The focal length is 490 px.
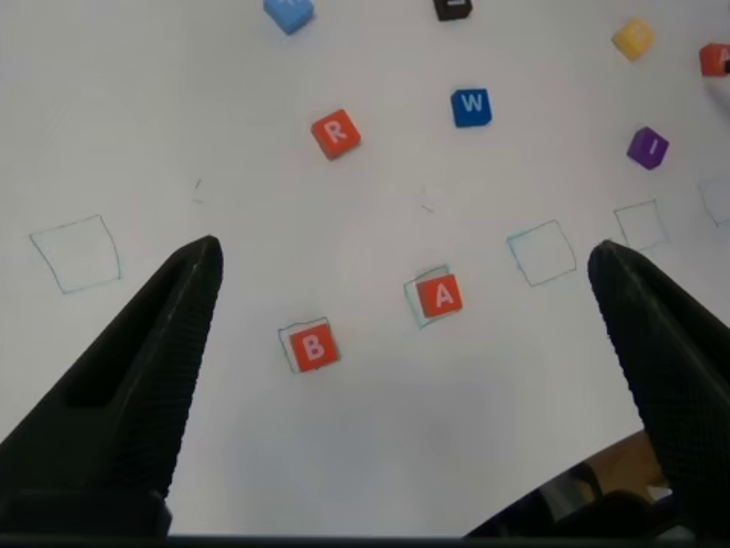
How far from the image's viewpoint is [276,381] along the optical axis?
37.8 cm

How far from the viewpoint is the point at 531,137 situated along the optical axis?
462mm

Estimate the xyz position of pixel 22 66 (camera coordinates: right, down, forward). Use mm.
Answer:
(-256, -155, 362)

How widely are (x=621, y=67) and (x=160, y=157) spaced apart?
1.493ft

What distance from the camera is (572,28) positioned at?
490mm

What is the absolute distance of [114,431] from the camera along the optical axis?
75 mm

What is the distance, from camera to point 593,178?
0.47 metres

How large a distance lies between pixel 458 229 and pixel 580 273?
0.417ft

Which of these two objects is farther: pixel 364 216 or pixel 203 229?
pixel 364 216

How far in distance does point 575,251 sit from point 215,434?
35.2cm

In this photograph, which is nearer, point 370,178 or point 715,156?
point 370,178

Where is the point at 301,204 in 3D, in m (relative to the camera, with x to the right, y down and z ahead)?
(-0.051, -0.056, 0.400)

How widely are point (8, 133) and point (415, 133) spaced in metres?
0.32

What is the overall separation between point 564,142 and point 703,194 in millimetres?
169

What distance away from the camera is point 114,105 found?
37.4 cm

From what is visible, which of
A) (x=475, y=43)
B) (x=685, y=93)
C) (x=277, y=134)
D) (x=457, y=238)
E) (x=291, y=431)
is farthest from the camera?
(x=685, y=93)

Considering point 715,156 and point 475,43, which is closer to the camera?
point 475,43

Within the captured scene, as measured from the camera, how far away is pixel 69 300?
0.35 meters

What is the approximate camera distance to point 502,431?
0.42 metres

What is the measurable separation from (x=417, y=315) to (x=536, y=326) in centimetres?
11.3

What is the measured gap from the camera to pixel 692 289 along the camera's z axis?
48.9cm

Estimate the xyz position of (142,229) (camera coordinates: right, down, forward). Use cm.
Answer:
(-16.8, -3.4, 36.8)

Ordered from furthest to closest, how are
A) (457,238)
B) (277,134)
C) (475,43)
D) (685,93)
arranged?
(685,93), (475,43), (457,238), (277,134)
